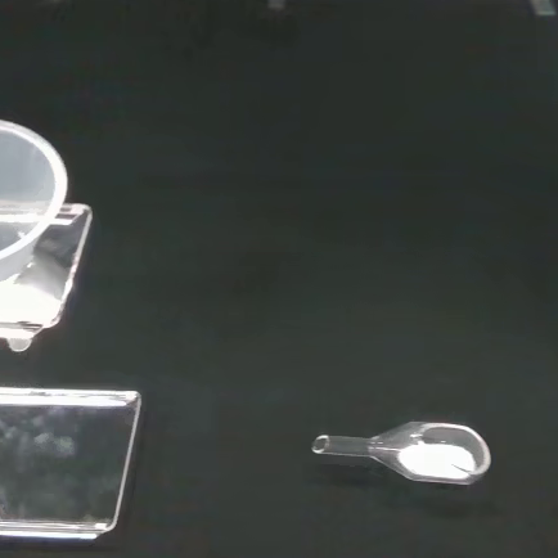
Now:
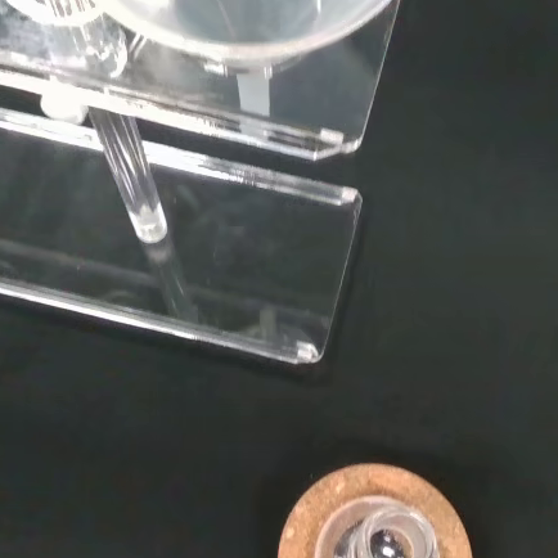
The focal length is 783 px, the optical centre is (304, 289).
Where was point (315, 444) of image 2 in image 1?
out of view
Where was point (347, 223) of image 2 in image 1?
[130, 417]
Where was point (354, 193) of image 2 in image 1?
[134, 394]
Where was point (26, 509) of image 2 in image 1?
out of view
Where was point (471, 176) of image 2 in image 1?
[225, 366]
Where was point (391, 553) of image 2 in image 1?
out of view
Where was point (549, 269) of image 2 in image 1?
[292, 422]
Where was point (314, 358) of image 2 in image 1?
[107, 529]
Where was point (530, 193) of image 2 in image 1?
[272, 370]
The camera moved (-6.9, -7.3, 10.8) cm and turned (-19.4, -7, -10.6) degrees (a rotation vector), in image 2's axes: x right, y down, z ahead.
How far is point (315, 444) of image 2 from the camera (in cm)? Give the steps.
In image 1: out of view, so can't triangulate
Depth by eye: about 36.0 cm
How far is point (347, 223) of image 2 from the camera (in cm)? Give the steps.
In image 1: (130, 417)
Lens distortion: small
Without the rotation = (130, 417) rotated by (19.4, 7, 10.6) degrees = (232, 125)
Shift in x = 232 - 347 = -115 px
Pixels from centre = 232 - 304 = -72 px
Depth = (focal length * move right - pixels from centre * move ahead) / shift = (783 * (-6.9) - (-72) * 10.8) / (-115) = (-5402.7 - (-777.6)) / (-115) = -4625.1 / (-115) = 40.2 cm
